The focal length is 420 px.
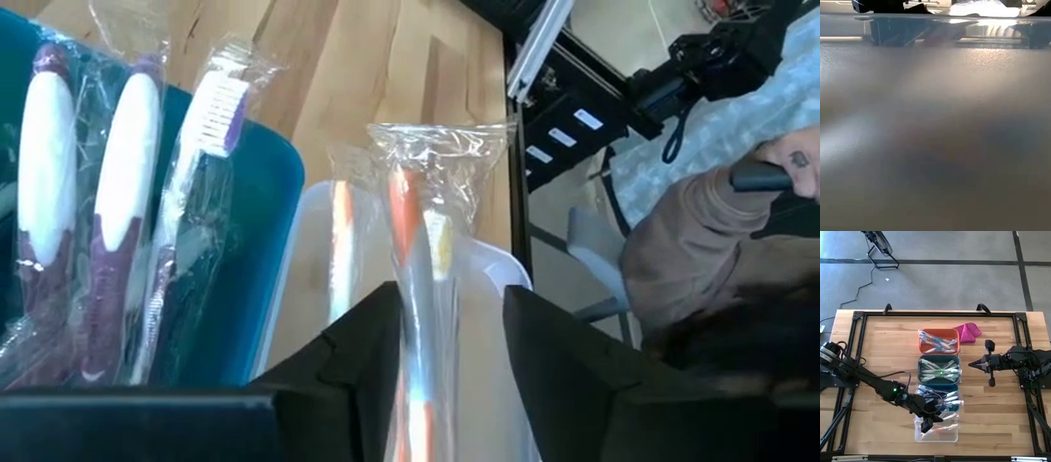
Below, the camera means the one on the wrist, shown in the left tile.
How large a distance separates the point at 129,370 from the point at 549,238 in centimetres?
181.0

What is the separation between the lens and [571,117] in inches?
22.45

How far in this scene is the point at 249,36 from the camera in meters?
0.275

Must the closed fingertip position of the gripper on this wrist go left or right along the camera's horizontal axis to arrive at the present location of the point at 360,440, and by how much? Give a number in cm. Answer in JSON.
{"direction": "left", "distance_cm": 1.8}

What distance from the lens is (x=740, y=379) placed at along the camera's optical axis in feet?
1.608

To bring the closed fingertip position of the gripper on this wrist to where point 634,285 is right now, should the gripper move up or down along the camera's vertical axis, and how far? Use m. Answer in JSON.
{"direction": "down", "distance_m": 0.051}

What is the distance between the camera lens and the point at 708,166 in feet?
6.050

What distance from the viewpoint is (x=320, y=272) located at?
0.742ft

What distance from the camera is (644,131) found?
59.4cm

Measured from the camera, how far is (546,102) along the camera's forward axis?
558mm

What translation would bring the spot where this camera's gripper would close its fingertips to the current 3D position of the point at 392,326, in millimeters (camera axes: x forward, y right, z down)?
(-21, -14, 0)

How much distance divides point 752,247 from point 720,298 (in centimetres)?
8.1

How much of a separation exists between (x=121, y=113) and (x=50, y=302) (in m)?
0.065

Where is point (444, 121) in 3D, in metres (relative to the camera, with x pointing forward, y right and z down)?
(0.354, 0.027, -0.097)

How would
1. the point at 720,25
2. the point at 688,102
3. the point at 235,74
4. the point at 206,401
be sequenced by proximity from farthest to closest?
the point at 688,102
the point at 720,25
the point at 235,74
the point at 206,401

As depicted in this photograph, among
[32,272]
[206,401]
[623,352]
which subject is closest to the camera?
[206,401]

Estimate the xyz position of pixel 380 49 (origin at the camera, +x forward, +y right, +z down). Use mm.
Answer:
(345, -27, -155)

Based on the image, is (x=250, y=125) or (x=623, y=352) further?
(x=250, y=125)

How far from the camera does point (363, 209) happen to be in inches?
6.91

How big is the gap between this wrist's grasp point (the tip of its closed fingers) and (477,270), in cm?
11.8

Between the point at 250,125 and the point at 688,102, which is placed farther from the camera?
the point at 688,102

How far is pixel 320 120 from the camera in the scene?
0.917 feet

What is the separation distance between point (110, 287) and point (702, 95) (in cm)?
66.8

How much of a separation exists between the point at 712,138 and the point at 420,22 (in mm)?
1986

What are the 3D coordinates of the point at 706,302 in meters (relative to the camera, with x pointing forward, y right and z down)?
(0.544, 0.389, 0.088)

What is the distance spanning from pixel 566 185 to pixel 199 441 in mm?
2258

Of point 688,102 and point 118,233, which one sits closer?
point 118,233
